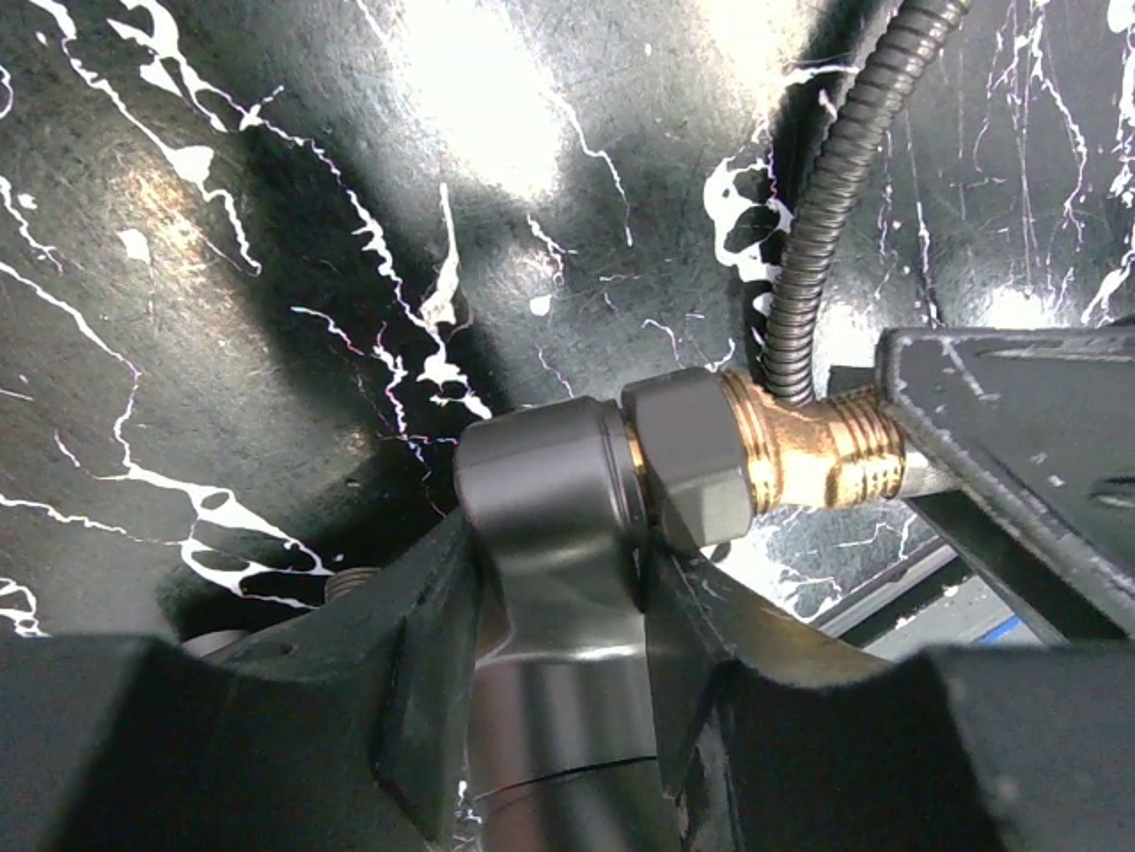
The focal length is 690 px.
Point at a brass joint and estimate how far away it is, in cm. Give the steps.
Location: (834, 453)
Edges: (744, 442), (900, 432)
Apparent size = sqrt((900 - 744)^2 + (442 - 432)^2) = 156 px
Physical size: about 2.7 cm
Depth = focal length * physical size / apparent size = 690 * 2.7 / 156 = 11.9 cm
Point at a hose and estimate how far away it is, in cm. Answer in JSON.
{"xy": [915, 34], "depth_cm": 15.2}
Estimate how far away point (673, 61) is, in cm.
15.9
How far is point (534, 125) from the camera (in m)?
0.156
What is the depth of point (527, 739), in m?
0.147
